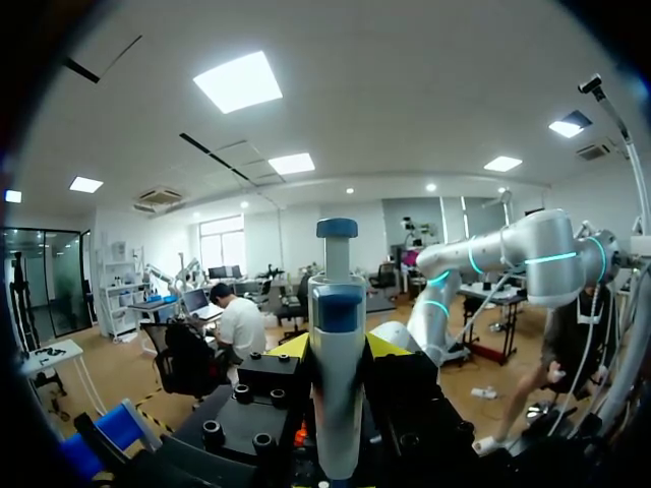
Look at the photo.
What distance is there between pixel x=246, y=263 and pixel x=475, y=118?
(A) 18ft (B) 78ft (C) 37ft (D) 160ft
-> A
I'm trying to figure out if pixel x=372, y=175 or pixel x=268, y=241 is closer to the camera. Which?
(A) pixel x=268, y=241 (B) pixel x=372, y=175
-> B
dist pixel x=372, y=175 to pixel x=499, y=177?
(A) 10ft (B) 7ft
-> A
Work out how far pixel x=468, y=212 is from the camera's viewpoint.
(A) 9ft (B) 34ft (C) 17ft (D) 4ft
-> C
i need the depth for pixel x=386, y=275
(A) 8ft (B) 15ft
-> B
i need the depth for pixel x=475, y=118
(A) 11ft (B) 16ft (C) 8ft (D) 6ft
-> D
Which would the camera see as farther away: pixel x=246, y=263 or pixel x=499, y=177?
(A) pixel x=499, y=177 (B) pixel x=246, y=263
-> B
